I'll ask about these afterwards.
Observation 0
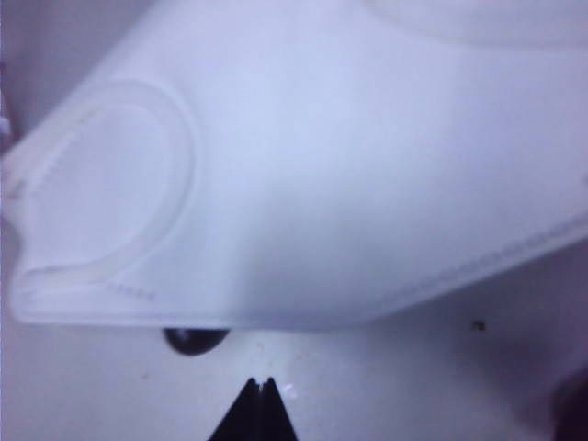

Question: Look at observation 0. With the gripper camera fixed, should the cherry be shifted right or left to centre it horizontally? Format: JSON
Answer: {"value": "right"}

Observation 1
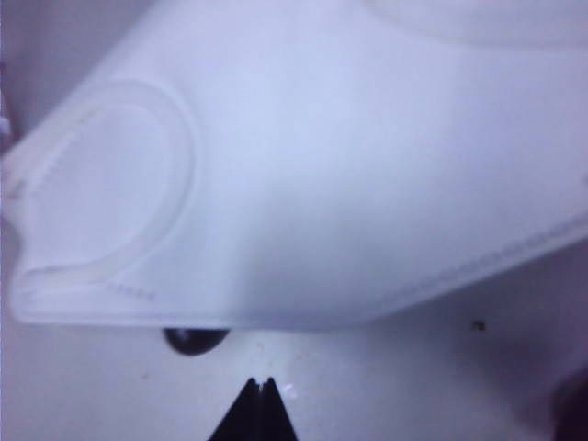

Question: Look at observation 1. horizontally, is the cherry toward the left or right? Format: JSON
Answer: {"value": "left"}

